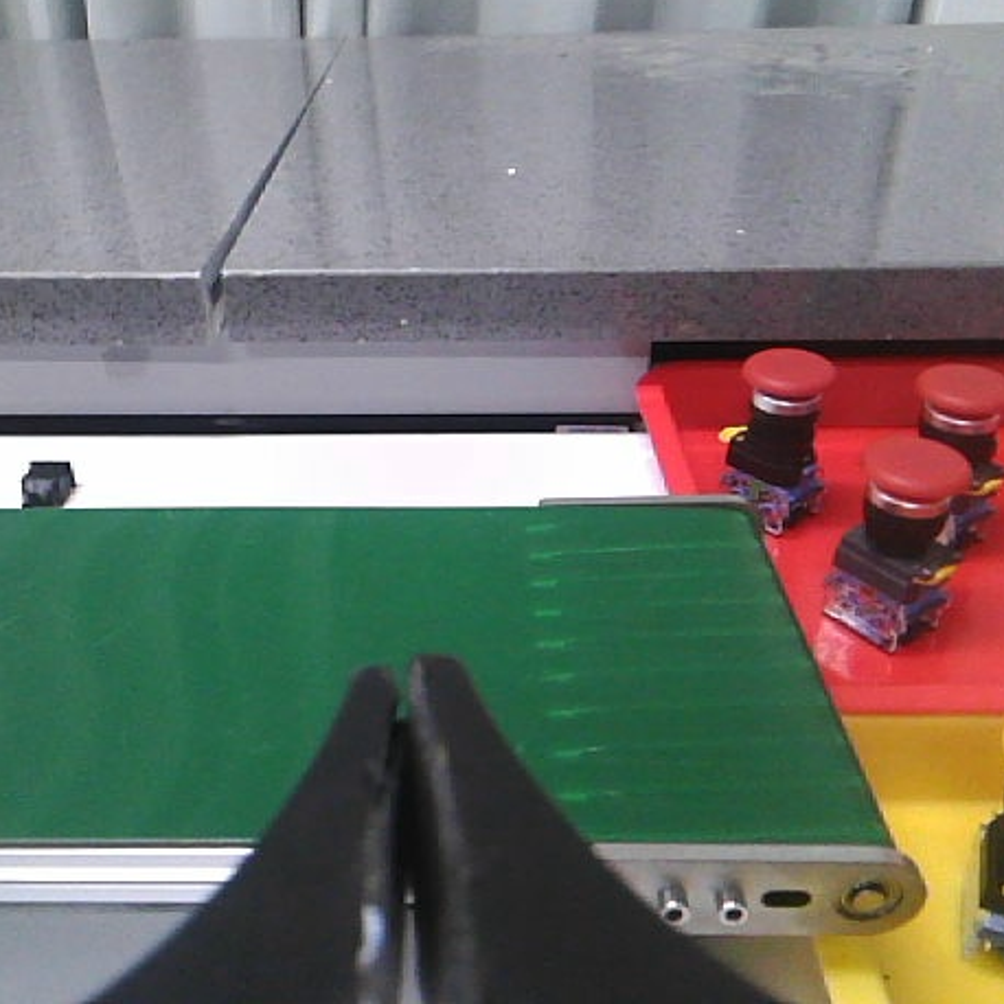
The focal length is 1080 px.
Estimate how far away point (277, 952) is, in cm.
6.5
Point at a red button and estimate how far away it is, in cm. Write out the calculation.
Location: (790, 373)
Edges: (744, 374), (834, 374)
Apparent size = 834 - 744 = 90 px
Real size ≈ 3.6 cm
Distance from the camera = focal length * real size / apparent size = 1080 * 3.6 / 90 = 43.2 cm
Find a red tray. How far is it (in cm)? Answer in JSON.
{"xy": [989, 658], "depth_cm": 41.0}
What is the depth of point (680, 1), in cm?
106.7
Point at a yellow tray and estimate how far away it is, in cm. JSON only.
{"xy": [937, 772], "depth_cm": 35.3}
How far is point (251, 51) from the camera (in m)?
1.00
